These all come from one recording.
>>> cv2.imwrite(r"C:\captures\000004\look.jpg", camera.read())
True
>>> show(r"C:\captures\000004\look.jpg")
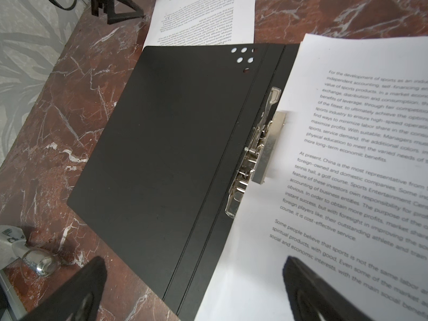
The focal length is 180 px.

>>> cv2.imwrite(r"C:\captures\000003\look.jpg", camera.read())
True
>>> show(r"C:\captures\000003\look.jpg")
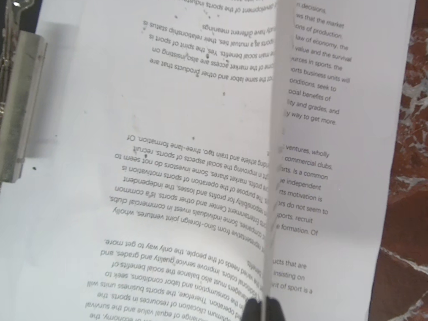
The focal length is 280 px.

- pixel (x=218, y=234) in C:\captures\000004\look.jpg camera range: 187 millimetres
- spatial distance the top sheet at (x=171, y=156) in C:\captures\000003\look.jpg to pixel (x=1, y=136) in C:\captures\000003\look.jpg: 78 millimetres
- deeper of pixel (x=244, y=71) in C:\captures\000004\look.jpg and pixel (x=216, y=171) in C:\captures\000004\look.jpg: Pixel (x=244, y=71) in C:\captures\000004\look.jpg
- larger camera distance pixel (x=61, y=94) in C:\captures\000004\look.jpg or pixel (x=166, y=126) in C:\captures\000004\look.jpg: Pixel (x=61, y=94) in C:\captures\000004\look.jpg
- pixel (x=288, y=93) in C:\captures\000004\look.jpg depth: 204 millimetres
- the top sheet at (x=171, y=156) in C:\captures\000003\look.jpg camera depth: 171 millimetres
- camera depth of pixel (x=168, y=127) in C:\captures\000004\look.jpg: 256 millimetres
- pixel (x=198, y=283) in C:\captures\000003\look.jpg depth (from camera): 171 millimetres
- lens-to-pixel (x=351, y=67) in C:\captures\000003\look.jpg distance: 166 millimetres
